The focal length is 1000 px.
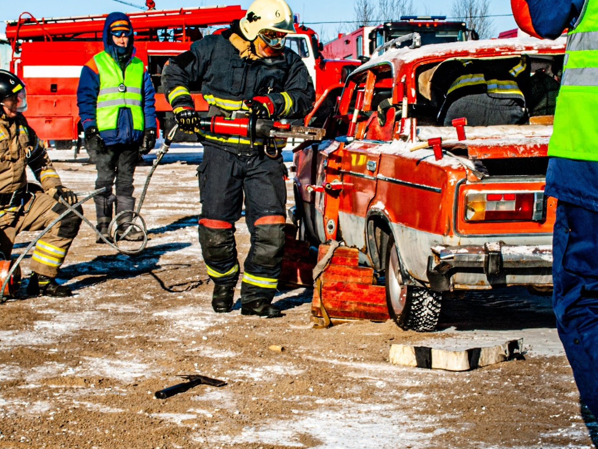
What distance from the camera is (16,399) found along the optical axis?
449 cm

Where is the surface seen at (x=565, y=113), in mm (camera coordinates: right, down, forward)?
(859, -359, 3192)

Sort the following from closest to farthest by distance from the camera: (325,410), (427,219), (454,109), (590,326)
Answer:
1. (590,326)
2. (325,410)
3. (427,219)
4. (454,109)

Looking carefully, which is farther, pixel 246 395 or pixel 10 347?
pixel 10 347

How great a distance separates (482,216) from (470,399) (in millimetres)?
1009

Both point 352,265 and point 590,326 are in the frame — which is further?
point 352,265

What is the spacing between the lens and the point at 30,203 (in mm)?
7035

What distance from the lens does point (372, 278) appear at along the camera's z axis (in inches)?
238

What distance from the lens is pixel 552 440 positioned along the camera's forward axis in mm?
3842

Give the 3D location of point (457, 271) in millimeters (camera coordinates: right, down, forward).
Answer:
(801, 237, 5031)

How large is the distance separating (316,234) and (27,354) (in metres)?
2.69

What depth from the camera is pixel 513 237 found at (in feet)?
16.6

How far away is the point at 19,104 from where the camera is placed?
681 centimetres

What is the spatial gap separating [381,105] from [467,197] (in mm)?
1483

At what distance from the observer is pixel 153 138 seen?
10449 mm

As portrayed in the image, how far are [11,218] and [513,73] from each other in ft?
11.6

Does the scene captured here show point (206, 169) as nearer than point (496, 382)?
No

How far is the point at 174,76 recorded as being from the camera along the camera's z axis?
6529 millimetres

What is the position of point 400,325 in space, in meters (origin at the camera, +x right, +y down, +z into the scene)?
(0.60, 0.59, 5.89)

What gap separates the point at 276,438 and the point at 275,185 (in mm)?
2720

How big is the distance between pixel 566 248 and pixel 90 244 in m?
6.92

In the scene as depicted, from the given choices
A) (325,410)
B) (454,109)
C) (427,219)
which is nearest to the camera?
(325,410)

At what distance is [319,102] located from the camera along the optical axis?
790 centimetres
